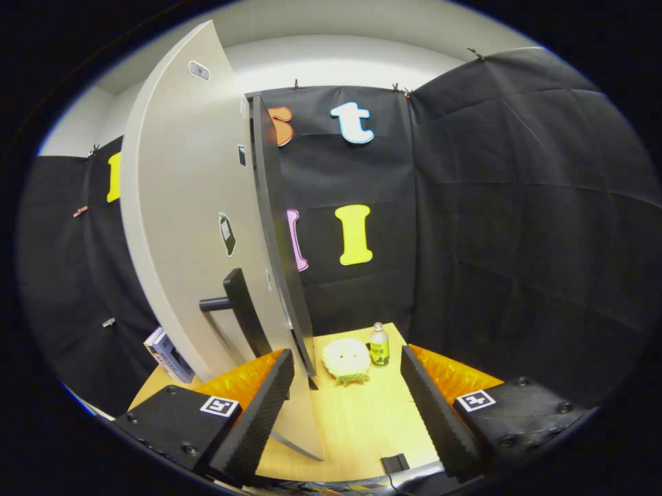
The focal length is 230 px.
The z-distance from the camera to the wooden table near <355, 420> is 423mm.
Weighing the spot at pixel <292, 106> against the small bottle near <378, 345> for camera distance, the nearer is the small bottle near <378, 345>.
The distance between the lens and the spot at pixel <284, 167> is 935mm.
The range from the camera to the fluffy cream slipper near <347, 360> is 600mm.
A string stretched from the wooden table near <355, 420> to the fluffy cream slipper near <347, 360> would measure 221mm.
